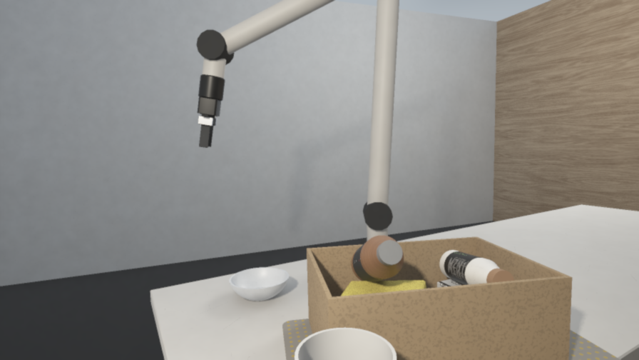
Seen from the camera, the bowl at <259, 281> lies further off than the spot at <314, 283> by about 23.4 cm.
The estimated depth of the bottle at <377, 259> from the camera is 46.2 cm.
Of the spot at <146, 339> and the spot at <398, 359>, the more distant from the viewpoint is the spot at <146, 339>.
Comparing the spot at <380, 337> and the spot at <261, 299>, the smaller distance from the camera belongs to the spot at <380, 337>.
